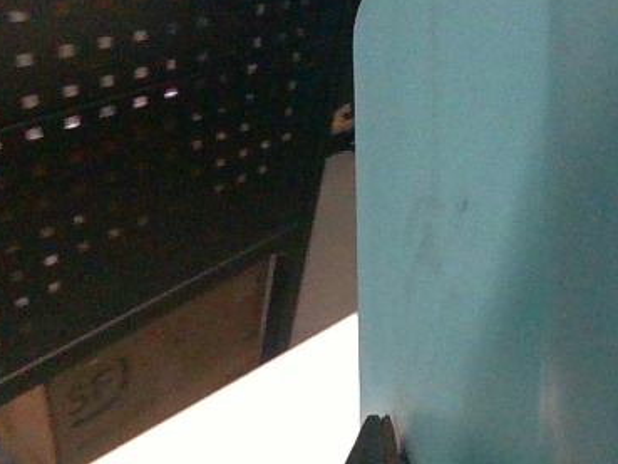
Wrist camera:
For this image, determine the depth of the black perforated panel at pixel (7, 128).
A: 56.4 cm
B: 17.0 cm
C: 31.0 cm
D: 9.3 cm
A

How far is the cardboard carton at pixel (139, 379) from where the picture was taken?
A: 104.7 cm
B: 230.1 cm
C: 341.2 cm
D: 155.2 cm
A

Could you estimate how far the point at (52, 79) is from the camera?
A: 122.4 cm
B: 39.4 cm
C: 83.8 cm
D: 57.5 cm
D

